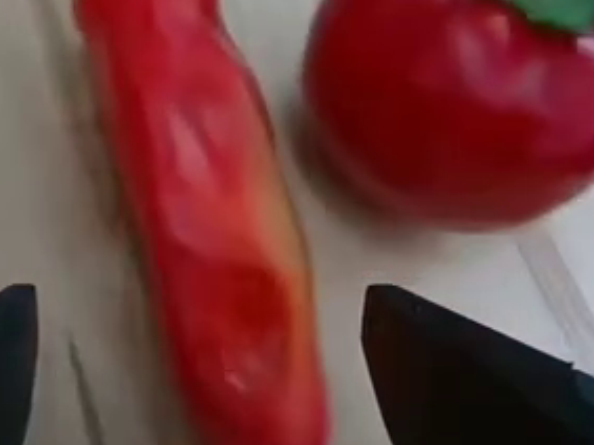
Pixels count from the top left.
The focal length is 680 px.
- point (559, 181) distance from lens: 5.7 inches.
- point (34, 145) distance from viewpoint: 5.8 inches.
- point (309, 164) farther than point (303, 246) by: 1.8 inches.
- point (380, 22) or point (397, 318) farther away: Point (380, 22).
